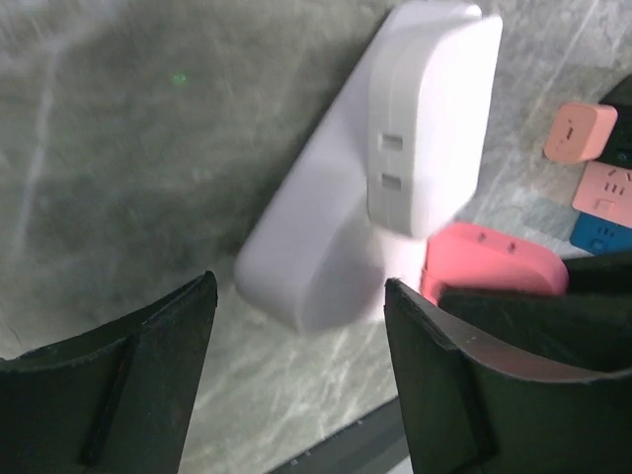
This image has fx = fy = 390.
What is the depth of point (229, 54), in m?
0.124
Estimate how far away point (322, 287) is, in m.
0.122
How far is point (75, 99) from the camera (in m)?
0.104
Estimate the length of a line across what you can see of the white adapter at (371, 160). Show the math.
True size ≈ 5.4 cm
Opposite edges: (318, 127), (451, 209)
Size in the image = √((451 − 318)² + (209 − 127)²) = 156 px
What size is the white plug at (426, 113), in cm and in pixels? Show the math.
True size ≈ 6.2 cm
Opposite edges: (407, 236), (441, 20)
Size in the image = √((441 − 407)² + (236 − 20)²) = 219 px
